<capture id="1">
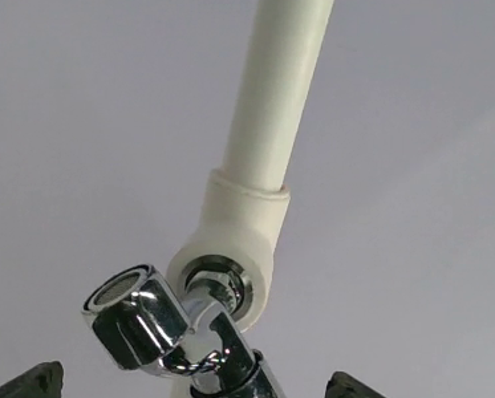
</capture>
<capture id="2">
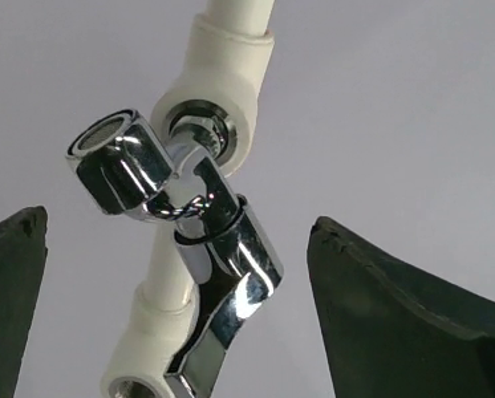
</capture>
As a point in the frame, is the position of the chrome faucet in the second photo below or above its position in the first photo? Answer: above
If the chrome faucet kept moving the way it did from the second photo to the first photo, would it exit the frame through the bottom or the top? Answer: the bottom
